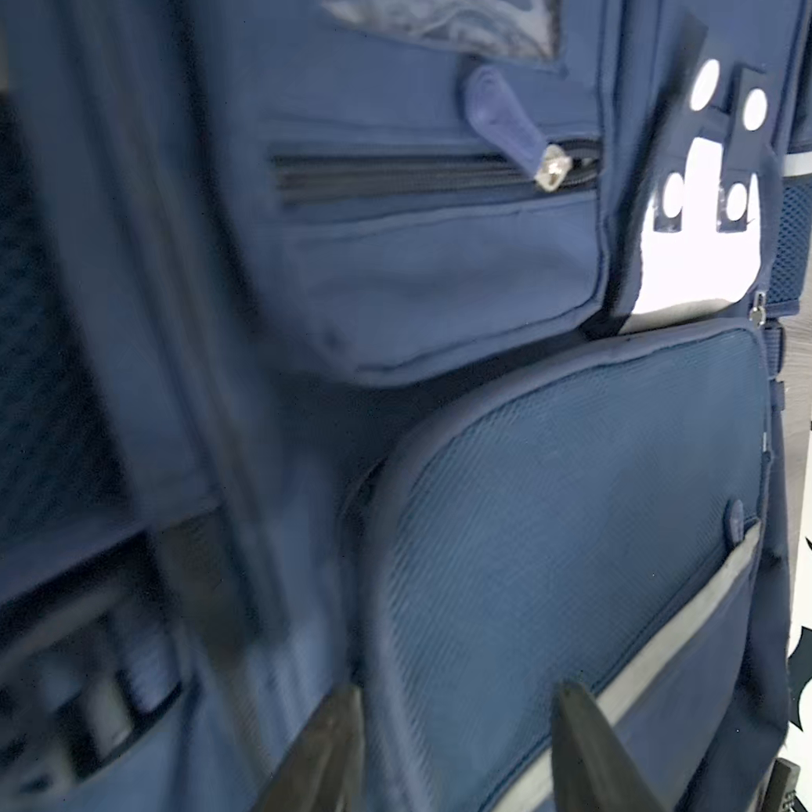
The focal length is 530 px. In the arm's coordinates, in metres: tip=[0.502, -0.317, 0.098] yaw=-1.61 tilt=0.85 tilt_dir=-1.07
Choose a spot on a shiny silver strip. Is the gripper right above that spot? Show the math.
Shiny silver strip: pixel (666, 644)
Spot straight below the gripper: (366, 669)
Error right in the image ≈ 0.128 m
Error up in the image ≈ -0.035 m, ignoring height (the point only appears above the landing spot because of the viewpoint)
Image right, in the arm's axes = (cos(yaw), sin(yaw)) = (cos(-1.61), sin(-1.61)) = (-0.039, -0.999)
Image up, in the arm's axes = (-sin(yaw), cos(yaw)) = (0.999, -0.039)
Move = error right × image right + error up × image up = 0.128 × (-0.039, -0.999) + (-0.035) × (0.999, -0.039) = (-0.040, -0.127) m
Goal = tip + move = (0.502, -0.317) + (-0.040, -0.127) = (0.462, -0.444) m
Distance to move = √((-0.040)² + (-0.127)²) = 0.133 m
Lined up (within 0.02 m)? 0.133 ≥ 0.02, so no
